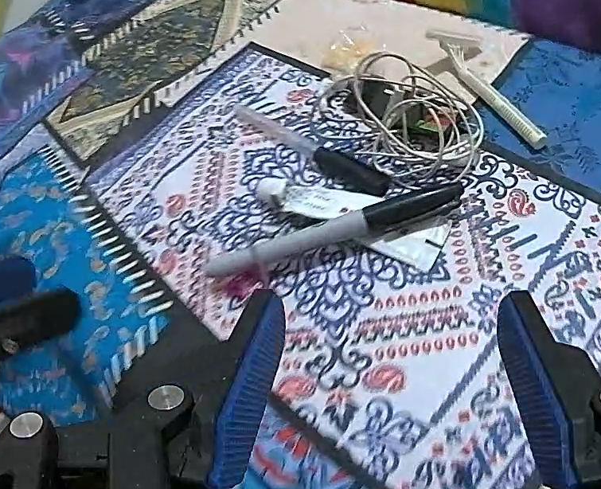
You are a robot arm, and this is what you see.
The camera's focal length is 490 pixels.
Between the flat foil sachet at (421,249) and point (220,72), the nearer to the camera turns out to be the flat foil sachet at (421,249).
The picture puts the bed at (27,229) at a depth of 12.9 inches.
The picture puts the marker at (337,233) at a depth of 9.0 inches.
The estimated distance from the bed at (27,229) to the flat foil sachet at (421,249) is 11.1 inches.
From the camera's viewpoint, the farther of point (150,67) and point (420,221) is point (150,67).
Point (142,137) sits 13.5 inches from the camera.
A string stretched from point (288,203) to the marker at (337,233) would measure 1.5 inches.
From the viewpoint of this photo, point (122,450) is 2.8 inches away.
